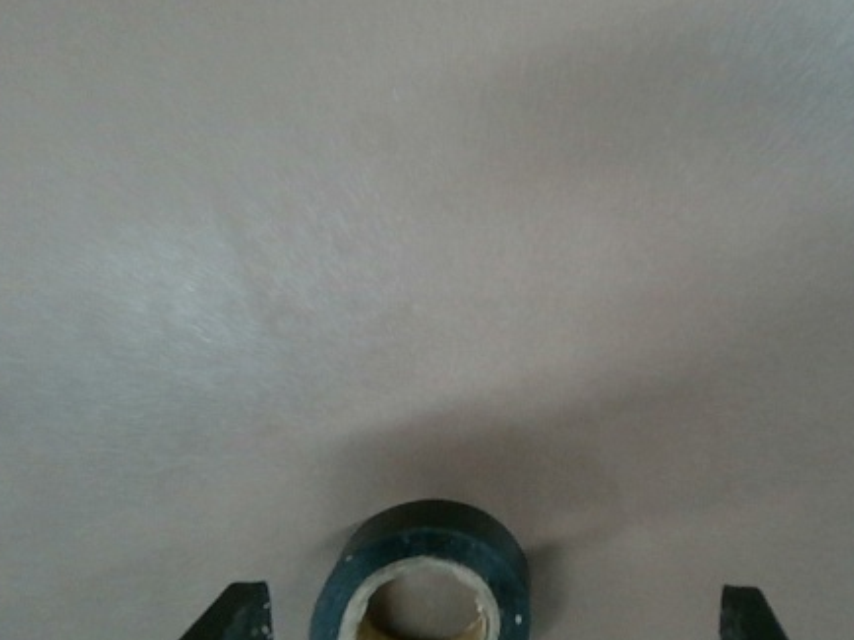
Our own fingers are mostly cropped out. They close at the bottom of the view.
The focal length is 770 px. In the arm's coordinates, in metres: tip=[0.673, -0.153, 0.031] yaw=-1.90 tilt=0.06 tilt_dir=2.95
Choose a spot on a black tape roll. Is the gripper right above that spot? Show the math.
Black tape roll: at (424, 611)
Where the gripper would land: (498, 605)
Offset right in the image ≈ -0.021 m
Offset up in the image ≈ -0.010 m
Image right, in the arm's axes = (cos(yaw), sin(yaw)) = (cos(-1.90), sin(-1.90)) = (-0.323, -0.946)
Image up, in the arm's axes = (-sin(yaw), cos(yaw)) = (0.946, -0.323)
Move = offset right · image right + offset up · image up = -0.021 · (-0.323, -0.946) + (-0.010) · (0.946, -0.323) = (-0.003, 0.023) m
Target = tip + move = (0.673, -0.153) + (-0.003, 0.023) = (0.670, -0.130) m
Length of the move = √((-0.003)² + 0.023²) = 0.023 m
Lined up (within 0.02 m)? 0.023 ≥ 0.02, so no
